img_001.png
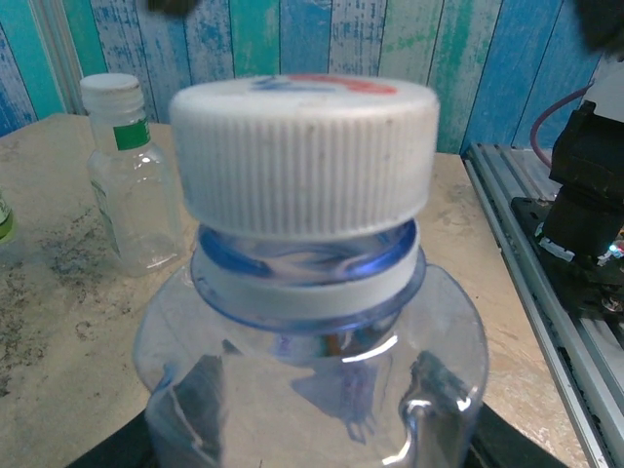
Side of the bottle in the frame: left.
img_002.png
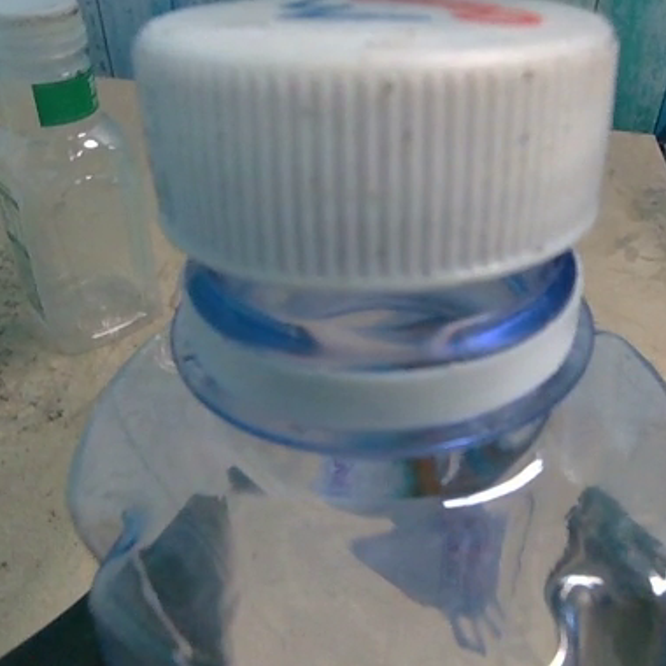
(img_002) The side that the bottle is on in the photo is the left.
